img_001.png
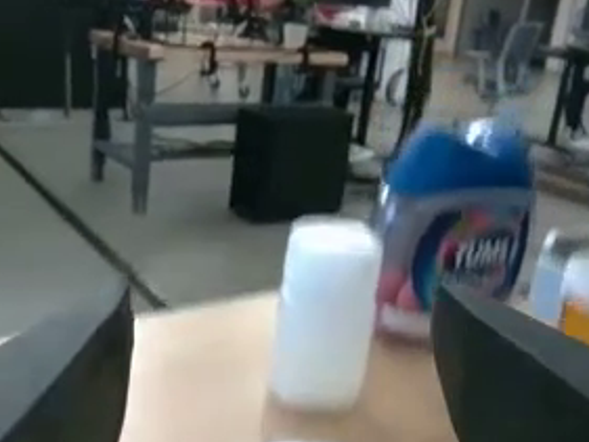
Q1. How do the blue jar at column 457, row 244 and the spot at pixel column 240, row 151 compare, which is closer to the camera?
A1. the blue jar at column 457, row 244

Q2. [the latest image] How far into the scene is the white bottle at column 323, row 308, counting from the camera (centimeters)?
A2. about 23 cm

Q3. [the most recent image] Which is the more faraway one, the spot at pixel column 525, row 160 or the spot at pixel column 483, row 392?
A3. the spot at pixel column 525, row 160

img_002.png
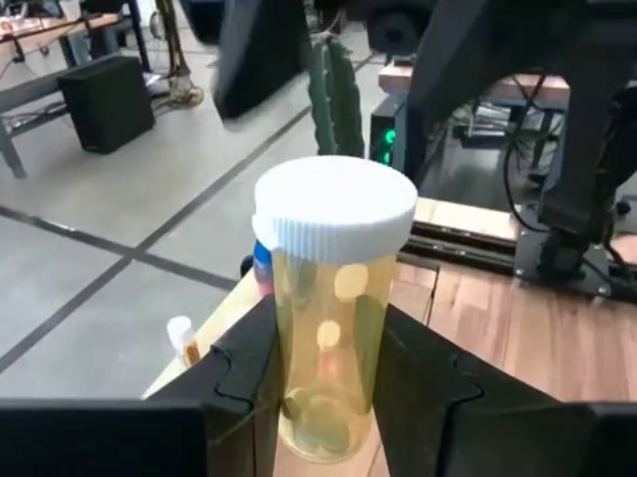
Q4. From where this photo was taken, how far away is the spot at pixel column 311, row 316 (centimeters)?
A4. about 8 cm

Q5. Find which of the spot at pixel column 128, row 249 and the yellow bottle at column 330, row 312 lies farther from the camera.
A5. the spot at pixel column 128, row 249

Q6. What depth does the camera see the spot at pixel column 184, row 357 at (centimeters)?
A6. about 34 cm

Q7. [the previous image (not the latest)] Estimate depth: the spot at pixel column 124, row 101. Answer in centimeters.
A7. about 374 cm

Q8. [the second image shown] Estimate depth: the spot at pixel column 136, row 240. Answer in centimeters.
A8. about 219 cm

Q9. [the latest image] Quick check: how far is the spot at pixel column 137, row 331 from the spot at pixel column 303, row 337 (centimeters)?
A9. about 179 cm

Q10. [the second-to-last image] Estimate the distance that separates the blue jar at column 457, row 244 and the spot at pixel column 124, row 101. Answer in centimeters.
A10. about 367 cm

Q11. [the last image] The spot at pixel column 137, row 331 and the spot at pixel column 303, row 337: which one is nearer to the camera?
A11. the spot at pixel column 303, row 337

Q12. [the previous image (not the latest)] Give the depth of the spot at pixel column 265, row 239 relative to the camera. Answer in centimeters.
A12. about 318 cm

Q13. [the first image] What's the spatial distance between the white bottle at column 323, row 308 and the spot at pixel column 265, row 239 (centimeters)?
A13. about 296 cm

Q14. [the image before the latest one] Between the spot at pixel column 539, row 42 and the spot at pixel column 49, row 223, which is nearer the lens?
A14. the spot at pixel column 49, row 223

